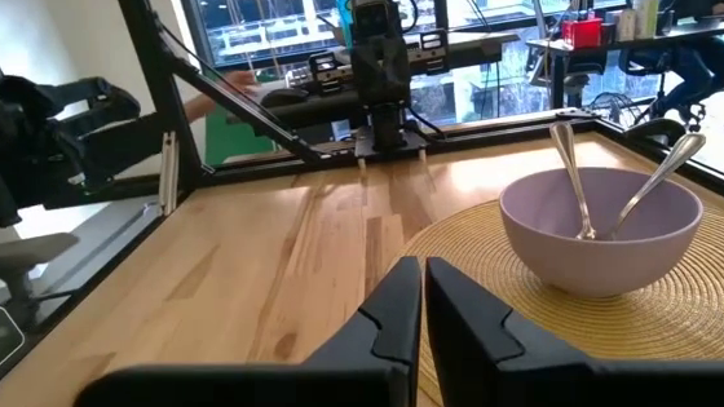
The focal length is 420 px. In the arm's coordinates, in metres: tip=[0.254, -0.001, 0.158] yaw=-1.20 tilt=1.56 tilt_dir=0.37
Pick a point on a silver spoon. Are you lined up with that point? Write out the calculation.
Silver spoon: pixel (561, 128)
Where the gripper would land if it went straight down: below the image
Offset right in the image ≈ 0.154 m
Offset up in the image ≈ 0.313 m
Image right, in the arm's axes = (cos(yaw), sin(yaw)) = (cos(-1.20), sin(-1.20)) = (0.362, -0.932)
Image up, in the arm's axes = (-sin(yaw), cos(yaw)) = (0.932, 0.362)
Move = offset right × image right + offset up × image up = 0.154 × (0.362, -0.932) + 0.313 × (0.932, 0.362) = (0.347, -0.030) m
Target = tip + move = (0.254, -0.001) + (0.347, -0.030) = (0.601, -0.031) m
Distance to move = √(0.347² + (-0.030)²) = 0.348 m
Lined up (within 0.02 m)? 0.348 ≥ 0.02, so no
